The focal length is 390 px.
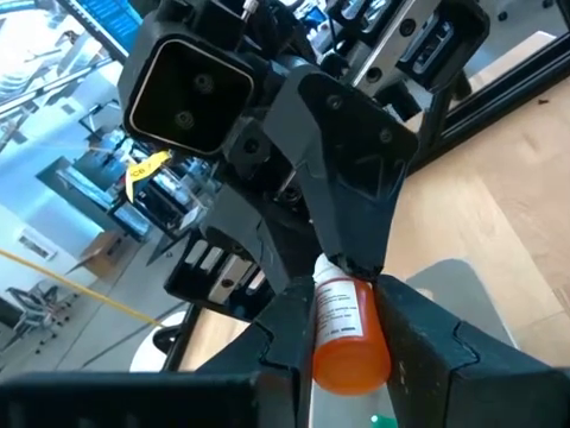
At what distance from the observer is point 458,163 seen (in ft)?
1.582

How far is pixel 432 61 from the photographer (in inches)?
6.00

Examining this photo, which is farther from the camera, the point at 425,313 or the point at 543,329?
the point at 543,329

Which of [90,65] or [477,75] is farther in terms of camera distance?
[90,65]

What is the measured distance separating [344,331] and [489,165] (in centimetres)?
42.6

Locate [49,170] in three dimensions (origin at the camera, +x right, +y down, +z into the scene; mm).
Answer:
(-2753, -507, 4622)

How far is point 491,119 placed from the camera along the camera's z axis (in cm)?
48.9

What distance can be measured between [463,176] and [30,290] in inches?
217.79

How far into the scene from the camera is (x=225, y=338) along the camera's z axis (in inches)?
23.31

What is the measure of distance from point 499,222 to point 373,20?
293 millimetres

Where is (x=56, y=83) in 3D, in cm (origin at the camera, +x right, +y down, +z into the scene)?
(-260.7, -148.7, 451.5)

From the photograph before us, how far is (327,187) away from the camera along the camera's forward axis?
0.114m

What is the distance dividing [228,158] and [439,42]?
98 mm

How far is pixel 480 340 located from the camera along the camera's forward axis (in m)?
0.064

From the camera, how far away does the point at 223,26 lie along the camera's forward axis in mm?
155

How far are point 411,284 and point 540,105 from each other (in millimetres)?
329

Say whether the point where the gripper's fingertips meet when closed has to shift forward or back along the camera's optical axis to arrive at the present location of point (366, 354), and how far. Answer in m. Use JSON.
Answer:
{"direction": "back", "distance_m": 0.025}

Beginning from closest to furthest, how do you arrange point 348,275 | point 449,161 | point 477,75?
1. point 348,275
2. point 449,161
3. point 477,75

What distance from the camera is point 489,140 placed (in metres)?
0.472

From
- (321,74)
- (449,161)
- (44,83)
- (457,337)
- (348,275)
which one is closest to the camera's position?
(457,337)

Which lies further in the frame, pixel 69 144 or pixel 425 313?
pixel 69 144

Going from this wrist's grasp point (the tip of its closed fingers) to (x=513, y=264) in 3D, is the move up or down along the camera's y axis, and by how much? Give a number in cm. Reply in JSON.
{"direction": "down", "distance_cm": 2.4}

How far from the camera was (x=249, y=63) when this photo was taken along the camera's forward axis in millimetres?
157

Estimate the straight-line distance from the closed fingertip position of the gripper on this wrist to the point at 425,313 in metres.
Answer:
0.035

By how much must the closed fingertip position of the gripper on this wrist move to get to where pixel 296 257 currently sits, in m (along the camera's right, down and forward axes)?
(-0.012, -0.005, 0.029)

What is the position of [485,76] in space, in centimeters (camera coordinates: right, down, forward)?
(31.3, -21.4, 58.3)
